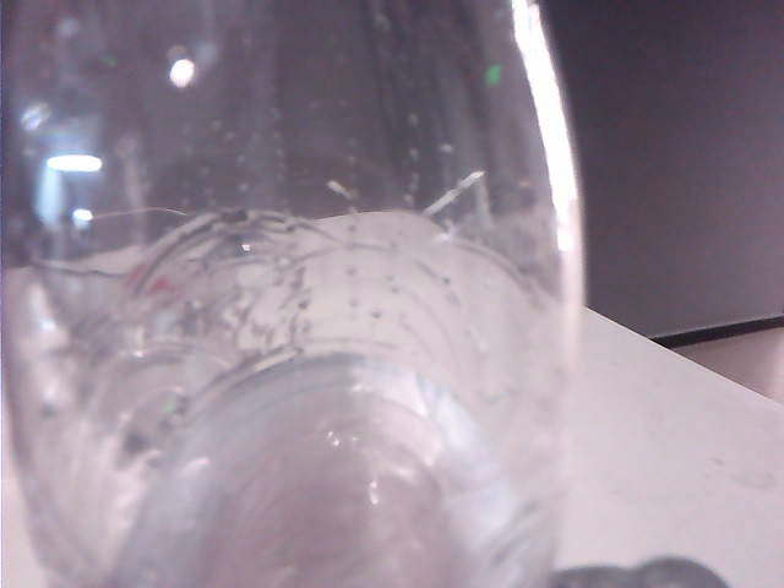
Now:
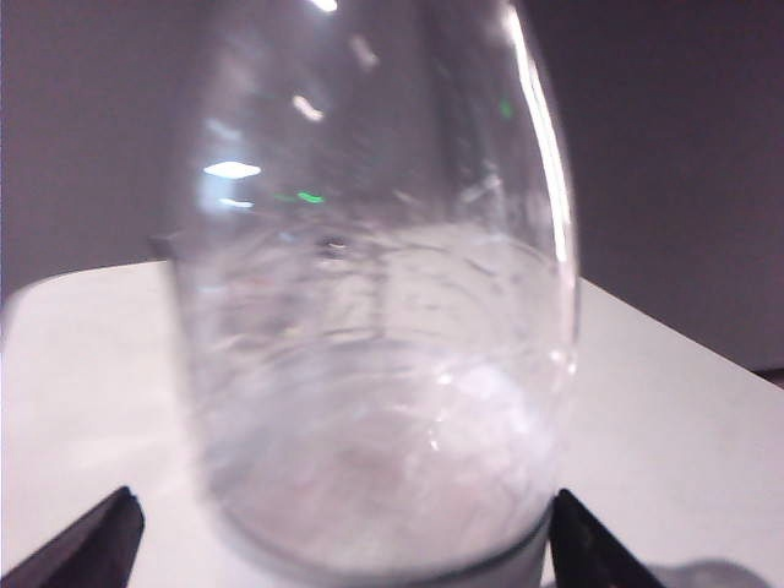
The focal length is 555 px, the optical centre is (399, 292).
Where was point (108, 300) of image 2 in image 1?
out of view
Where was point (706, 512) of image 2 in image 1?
[653, 503]
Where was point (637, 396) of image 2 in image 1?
[576, 383]
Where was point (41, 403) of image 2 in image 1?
out of view
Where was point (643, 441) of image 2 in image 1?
[586, 431]
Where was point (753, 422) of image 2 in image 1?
[689, 403]
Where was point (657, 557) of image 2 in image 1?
[611, 558]
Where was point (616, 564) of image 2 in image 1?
on the gripper
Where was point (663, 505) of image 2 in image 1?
[611, 499]
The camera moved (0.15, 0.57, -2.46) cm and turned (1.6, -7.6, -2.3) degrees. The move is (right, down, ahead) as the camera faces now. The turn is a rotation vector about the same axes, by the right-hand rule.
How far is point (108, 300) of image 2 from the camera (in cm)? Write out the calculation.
Same point in image 1: out of view, so can't triangulate
Depth by eye ≈ 45.0 cm
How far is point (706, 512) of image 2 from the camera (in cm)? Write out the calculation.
Same point in image 1: (653, 503)
Lens distortion: small
With the camera's turn undone = (653, 503) rotated by (-1.6, 7.6, 2.3) degrees = (742, 550)
Parallax in y = 550 - 512 = 38 px
Pixels from centre = 550 - 292 = 258 px
Depth = (focal length * move down - pixels from centre * move ahead) / parallax = (555 * 0.57 - 258 * (-2.46)) / 38 = (316.35 - (-634.68)) / 38 = 951.03 / 38 = 25.0 cm
